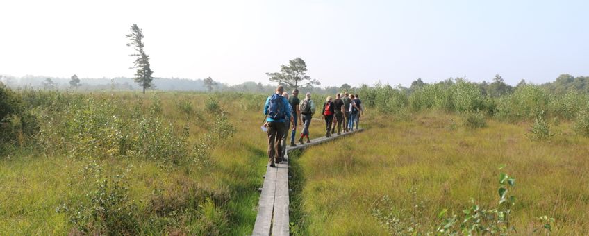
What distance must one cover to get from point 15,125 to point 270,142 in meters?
6.03

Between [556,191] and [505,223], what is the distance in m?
2.98

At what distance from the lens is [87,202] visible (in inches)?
146

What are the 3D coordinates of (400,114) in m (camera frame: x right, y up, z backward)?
(6.59, 0.24, -18.09)

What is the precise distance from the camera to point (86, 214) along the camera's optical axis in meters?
3.13

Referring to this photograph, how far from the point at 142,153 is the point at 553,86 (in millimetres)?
94769

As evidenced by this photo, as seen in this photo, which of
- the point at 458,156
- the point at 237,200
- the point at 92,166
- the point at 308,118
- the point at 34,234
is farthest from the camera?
the point at 308,118

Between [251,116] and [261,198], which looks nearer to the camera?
[261,198]

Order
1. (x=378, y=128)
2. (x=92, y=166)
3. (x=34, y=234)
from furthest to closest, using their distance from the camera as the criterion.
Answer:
(x=378, y=128), (x=92, y=166), (x=34, y=234)

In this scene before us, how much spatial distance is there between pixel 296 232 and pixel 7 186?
403 centimetres

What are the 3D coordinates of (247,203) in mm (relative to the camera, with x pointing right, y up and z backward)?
(-772, -1401, -4789)

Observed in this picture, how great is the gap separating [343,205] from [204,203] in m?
2.05

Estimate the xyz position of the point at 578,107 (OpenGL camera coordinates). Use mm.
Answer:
(15886, 563, -16250)

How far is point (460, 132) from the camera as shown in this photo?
11.8 metres

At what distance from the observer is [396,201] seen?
445 centimetres

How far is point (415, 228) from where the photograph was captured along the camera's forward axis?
10.8 feet

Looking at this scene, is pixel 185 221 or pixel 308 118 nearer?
pixel 185 221

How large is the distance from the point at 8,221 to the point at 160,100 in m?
16.0

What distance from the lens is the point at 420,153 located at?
7.83 meters

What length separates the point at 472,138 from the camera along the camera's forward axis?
1027 cm

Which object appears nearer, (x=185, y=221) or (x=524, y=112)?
(x=185, y=221)

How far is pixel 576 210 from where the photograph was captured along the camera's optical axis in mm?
4023

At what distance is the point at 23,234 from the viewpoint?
3027mm
